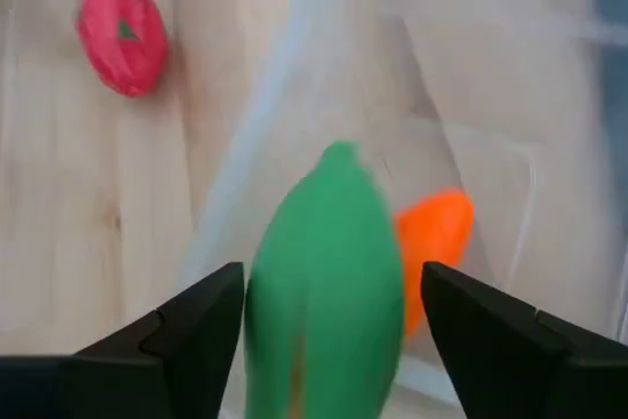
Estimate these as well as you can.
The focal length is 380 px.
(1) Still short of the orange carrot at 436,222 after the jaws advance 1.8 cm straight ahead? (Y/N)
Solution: Y
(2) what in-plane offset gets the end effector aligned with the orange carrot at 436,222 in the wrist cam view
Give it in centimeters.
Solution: Right 4.0 cm, up 0.1 cm
